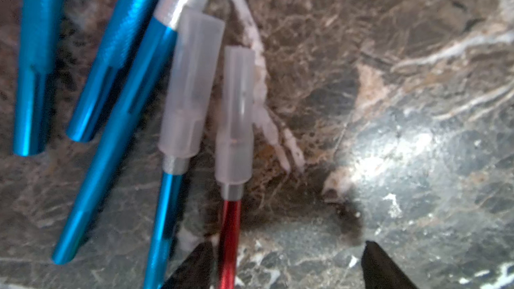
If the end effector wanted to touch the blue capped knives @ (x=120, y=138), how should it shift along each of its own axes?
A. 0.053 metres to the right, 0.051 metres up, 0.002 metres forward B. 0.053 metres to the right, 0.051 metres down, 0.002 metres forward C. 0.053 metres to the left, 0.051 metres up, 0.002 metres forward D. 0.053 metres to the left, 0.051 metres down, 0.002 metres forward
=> C
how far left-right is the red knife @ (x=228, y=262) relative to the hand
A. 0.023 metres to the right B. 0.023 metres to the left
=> B
